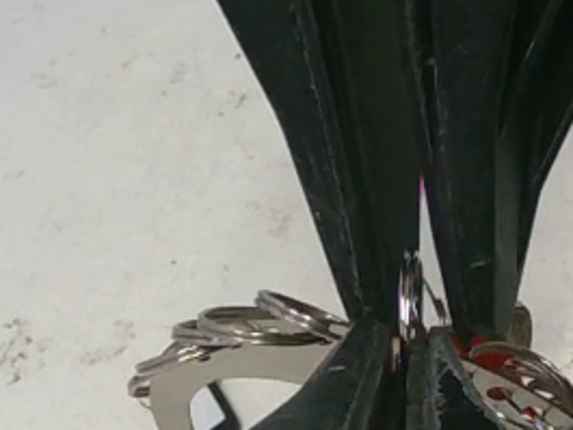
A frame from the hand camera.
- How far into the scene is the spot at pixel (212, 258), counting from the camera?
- From where the picture was taken, the spot at pixel (212, 258) is about 0.427 m away.
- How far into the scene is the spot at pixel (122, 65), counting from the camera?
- From where the picture was taken, the spot at pixel (122, 65) is about 0.573 m away.
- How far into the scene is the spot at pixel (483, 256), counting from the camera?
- From where the picture was taken, the spot at pixel (483, 256) is about 0.140 m away.
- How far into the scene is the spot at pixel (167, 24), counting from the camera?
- From where the picture was taken, the spot at pixel (167, 24) is about 0.588 m away.
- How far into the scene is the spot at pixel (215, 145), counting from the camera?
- From where the picture was taken, the spot at pixel (215, 145) is about 0.487 m away.
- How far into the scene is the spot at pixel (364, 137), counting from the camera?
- From where the picture was taken, the spot at pixel (364, 137) is about 0.145 m away.
